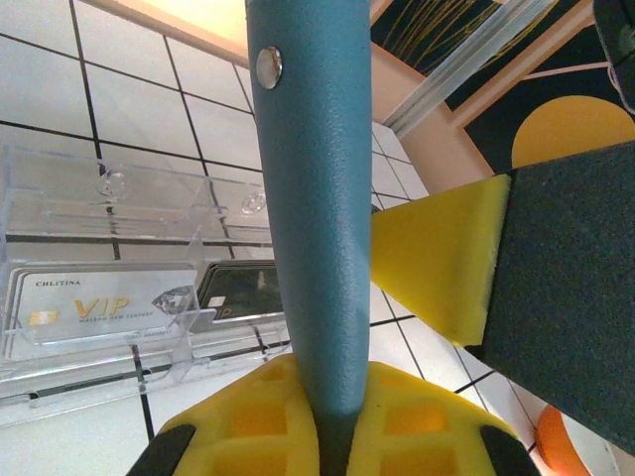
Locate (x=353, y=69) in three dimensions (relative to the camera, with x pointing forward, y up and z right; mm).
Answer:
(62, 27, 6)

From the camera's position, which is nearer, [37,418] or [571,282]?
[571,282]

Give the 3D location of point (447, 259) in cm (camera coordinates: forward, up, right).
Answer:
(8.0, -0.4, 2.7)

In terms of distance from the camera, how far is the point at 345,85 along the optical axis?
62 millimetres

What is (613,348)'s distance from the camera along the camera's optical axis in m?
0.066

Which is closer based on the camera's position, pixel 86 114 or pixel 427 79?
pixel 86 114

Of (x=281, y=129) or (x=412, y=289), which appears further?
(x=412, y=289)

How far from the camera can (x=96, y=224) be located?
28.7cm

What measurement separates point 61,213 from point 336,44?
0.280m

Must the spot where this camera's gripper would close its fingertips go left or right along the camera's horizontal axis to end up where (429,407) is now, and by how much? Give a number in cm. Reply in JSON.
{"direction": "right", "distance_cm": 1.9}

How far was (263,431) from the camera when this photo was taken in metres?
0.072

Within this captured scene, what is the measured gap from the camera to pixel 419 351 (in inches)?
18.17

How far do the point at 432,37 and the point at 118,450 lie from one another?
755 millimetres

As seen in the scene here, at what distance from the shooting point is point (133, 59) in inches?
16.30

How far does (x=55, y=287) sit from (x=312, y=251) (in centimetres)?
17.9

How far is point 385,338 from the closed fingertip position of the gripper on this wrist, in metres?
0.355

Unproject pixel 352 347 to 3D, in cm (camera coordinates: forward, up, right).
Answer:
(7.0, -1.9, 0.7)

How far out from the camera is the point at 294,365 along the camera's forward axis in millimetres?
87

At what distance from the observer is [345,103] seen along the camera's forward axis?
0.063 m

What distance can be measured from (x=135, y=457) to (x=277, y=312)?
0.129 meters

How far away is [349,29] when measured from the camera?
0.061 metres

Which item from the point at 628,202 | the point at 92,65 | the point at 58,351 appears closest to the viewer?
the point at 628,202

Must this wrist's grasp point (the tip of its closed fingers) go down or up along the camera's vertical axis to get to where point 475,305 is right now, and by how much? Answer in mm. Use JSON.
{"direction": "up", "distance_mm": 21}

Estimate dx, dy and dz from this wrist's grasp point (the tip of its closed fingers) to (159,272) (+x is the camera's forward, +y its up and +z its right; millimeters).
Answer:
(133, 16, -92)

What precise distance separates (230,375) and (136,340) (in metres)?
0.073

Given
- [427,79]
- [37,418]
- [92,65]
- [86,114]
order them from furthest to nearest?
[427,79]
[92,65]
[86,114]
[37,418]

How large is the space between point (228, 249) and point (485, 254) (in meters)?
0.304
